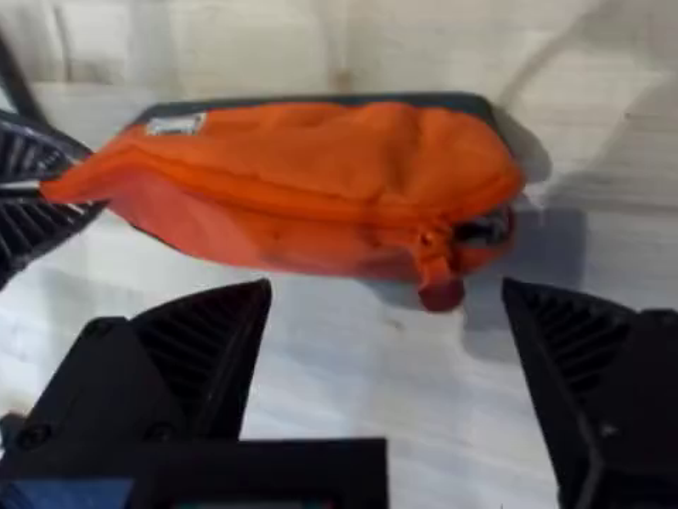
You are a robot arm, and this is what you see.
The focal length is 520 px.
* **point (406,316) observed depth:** 11.1 inches.
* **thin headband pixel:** Not in this picture.
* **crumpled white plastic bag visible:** False.
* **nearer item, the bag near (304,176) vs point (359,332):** The bag near (304,176).
